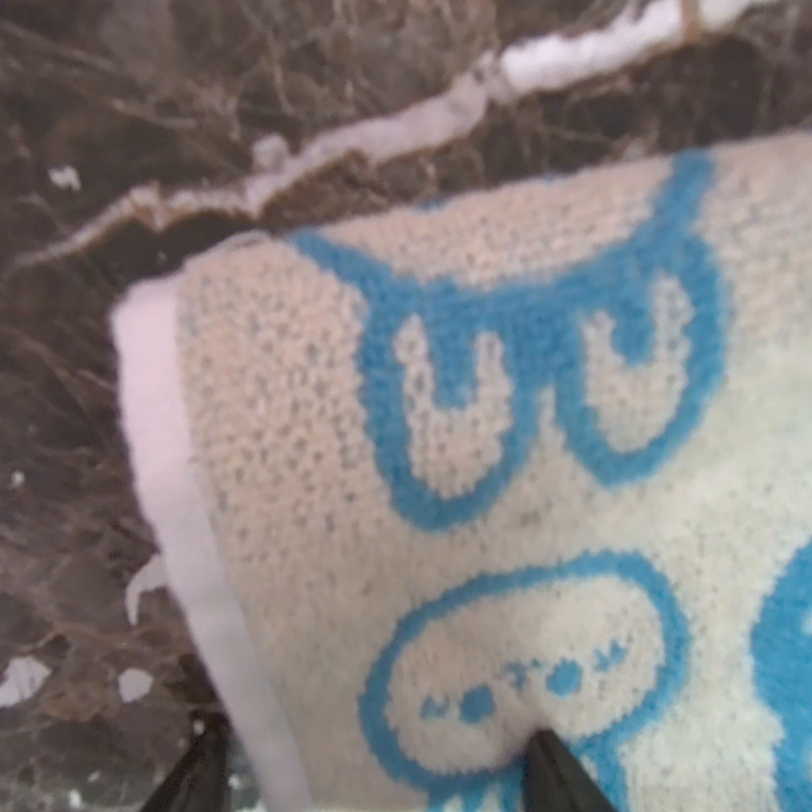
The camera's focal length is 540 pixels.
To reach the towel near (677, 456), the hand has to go right.
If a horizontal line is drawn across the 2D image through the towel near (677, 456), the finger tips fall below it.
